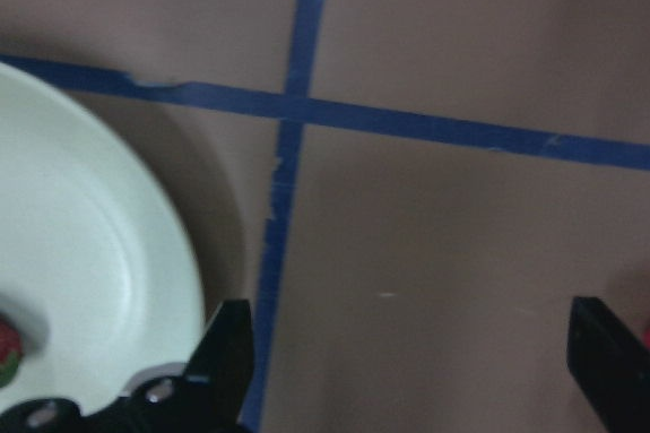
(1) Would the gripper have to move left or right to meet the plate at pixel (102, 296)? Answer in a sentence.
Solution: In this image, the plate at pixel (102, 296) sits on the gripper's left.
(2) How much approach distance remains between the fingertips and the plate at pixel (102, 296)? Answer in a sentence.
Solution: Along the tool axis, the plate at pixel (102, 296) sits beyond the tool tip by 5cm.
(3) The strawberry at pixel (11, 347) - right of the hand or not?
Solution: No
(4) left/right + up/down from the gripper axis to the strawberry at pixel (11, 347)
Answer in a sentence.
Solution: To center the strawberry at pixel (11, 347) on the tool axis, the gripper moves 16cm left and 4cm down.
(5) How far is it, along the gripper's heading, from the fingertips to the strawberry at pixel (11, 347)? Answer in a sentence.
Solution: Projected onto the approach axis, the distance from the fingertips to the strawberry at pixel (11, 347) comes to 5cm.
